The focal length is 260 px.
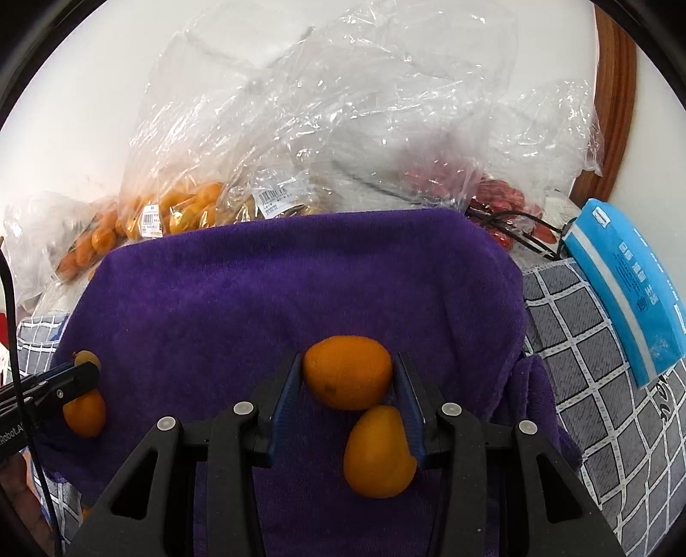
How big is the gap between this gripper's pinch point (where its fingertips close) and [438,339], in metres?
0.057

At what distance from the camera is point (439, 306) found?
16.4cm

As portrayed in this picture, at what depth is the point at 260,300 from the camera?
0.174 meters

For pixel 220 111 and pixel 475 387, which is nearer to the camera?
pixel 475 387

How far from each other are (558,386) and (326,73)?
26.7 cm

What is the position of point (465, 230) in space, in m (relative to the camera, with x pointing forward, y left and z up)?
(0.166, -0.081, 0.042)

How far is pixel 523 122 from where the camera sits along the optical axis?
0.211 meters

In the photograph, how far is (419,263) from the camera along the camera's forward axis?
184mm

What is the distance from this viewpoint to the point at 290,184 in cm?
19.8

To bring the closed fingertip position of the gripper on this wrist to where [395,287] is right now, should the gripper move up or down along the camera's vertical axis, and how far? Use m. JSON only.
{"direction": "up", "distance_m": 0.040}

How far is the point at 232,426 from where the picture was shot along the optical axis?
0.065 m

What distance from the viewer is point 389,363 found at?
0.106 metres

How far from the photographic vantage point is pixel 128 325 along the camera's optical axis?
0.536ft

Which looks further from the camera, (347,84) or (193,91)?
(193,91)

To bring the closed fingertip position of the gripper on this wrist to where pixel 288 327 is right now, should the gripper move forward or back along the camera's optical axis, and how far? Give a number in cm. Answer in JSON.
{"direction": "forward", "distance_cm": 2.9}

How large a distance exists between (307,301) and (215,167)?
0.183 meters

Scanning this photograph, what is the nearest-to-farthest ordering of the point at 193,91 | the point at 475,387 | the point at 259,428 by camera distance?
the point at 259,428 < the point at 475,387 < the point at 193,91

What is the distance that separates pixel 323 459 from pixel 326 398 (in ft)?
0.129

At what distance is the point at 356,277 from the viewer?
0.184m

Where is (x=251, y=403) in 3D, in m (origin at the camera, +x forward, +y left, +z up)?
(0.077, 0.032, -0.036)

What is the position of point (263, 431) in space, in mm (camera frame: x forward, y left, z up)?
(68, 25, -42)

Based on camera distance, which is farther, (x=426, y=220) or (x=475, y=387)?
(x=426, y=220)

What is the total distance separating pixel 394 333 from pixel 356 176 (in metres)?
0.124

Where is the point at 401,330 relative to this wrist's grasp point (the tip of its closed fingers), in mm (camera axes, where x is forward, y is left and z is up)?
(27, -31, 13)

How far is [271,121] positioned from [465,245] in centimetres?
19.0

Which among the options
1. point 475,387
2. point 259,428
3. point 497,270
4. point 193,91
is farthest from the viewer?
point 193,91

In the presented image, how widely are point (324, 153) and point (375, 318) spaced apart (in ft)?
0.414
